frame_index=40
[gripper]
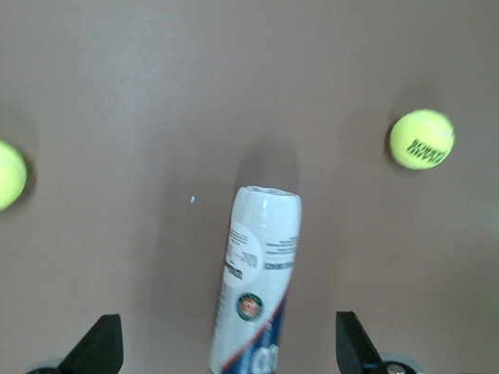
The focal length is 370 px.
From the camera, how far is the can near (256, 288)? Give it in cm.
36.9 cm
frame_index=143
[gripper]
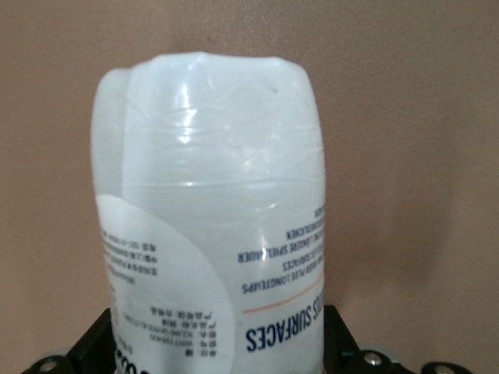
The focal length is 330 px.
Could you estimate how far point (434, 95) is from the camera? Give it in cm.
14.2 cm
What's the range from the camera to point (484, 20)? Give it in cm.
13.7 cm
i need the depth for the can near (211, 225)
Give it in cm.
8.7 cm
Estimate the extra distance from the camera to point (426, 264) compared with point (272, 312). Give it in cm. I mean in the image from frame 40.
11.6 cm
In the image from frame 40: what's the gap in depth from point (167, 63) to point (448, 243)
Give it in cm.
10.9 cm
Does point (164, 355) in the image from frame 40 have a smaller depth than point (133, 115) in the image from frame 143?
no
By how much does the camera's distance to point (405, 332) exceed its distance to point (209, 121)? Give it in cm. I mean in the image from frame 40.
9.7 cm
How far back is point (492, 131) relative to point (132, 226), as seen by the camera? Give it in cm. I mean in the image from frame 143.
5.2 cm
